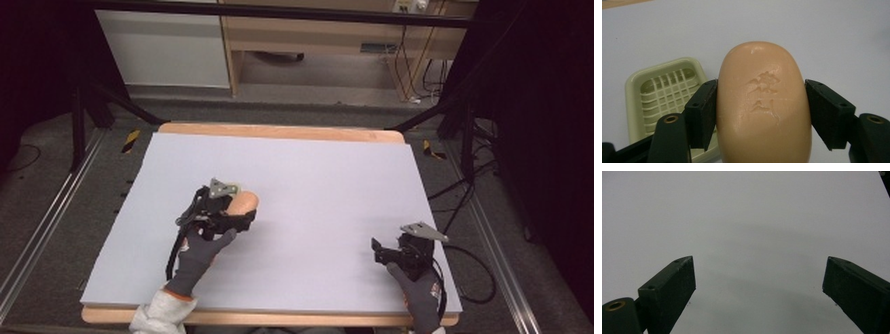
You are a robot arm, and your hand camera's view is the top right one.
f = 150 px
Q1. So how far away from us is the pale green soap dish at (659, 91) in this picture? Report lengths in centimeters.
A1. Roughly 17.7 cm

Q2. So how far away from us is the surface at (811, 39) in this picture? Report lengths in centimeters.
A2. Roughly 26.9 cm

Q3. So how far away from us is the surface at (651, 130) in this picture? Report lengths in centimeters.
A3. Roughly 15.5 cm

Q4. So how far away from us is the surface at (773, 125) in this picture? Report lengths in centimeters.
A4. Roughly 7.2 cm

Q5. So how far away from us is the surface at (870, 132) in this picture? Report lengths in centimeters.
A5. Roughly 5.6 cm

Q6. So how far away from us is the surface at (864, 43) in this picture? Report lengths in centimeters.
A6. Roughly 27.5 cm

